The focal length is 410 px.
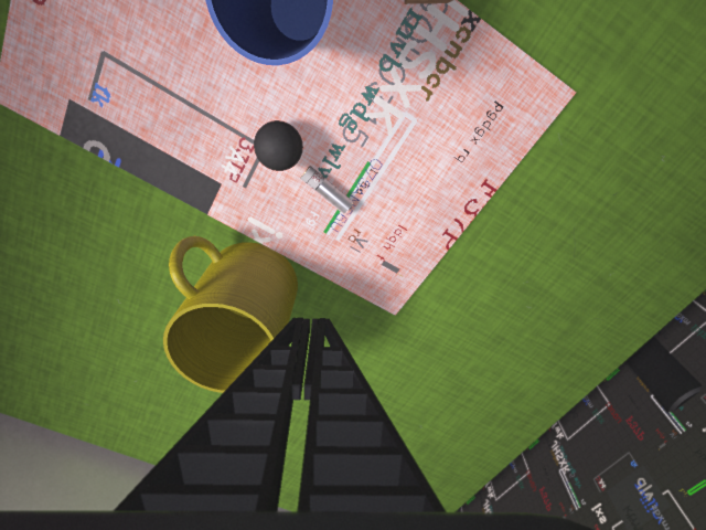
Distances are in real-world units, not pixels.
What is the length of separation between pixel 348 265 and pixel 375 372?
0.146 metres

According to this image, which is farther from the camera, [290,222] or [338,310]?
[338,310]

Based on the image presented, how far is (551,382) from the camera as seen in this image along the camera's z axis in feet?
1.566

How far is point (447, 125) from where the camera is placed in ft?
1.128

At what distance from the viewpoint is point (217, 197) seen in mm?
379

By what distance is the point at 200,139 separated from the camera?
355 millimetres

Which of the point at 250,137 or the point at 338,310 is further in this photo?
the point at 338,310

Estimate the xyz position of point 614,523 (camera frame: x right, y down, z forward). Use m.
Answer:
(0.298, 0.294, 0.467)

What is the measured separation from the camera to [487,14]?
1.010 feet

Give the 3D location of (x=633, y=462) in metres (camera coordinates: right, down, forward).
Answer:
(0.327, 0.229, 0.478)

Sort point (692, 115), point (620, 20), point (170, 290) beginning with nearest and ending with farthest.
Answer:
point (620, 20) → point (692, 115) → point (170, 290)

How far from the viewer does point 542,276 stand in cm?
41.2

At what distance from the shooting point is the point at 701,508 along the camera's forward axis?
0.401 meters

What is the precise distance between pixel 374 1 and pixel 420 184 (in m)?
0.146

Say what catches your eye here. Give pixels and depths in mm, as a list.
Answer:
- cup [271, 27]: 298 mm
- ball [278, 146]: 317 mm
- mug [224, 332]: 408 mm
- battery [327, 190]: 359 mm

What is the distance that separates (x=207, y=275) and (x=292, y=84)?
17.5 cm

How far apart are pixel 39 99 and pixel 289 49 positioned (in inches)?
9.24

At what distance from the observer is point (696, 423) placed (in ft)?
1.434
